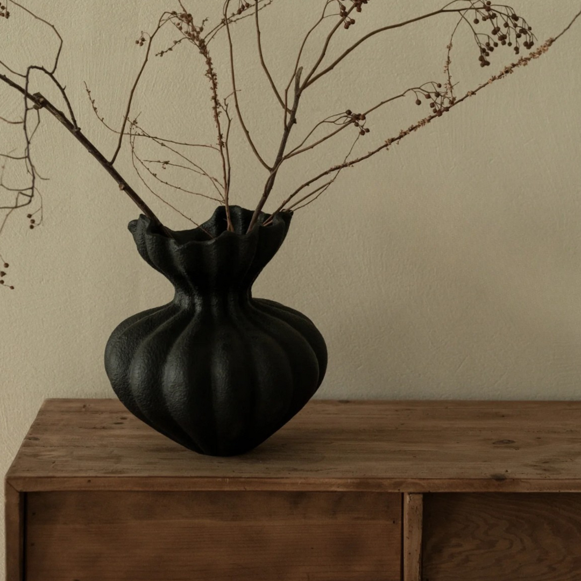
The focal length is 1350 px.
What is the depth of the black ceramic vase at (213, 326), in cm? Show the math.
Opposite edges: (221, 205), (221, 455)
Real span ~ 30.2 cm
Apparent span = 455 - 205 = 250 px
Depth = focal length * real span / apparent span = 1350 * 30.2 / 250 = 163.1 cm
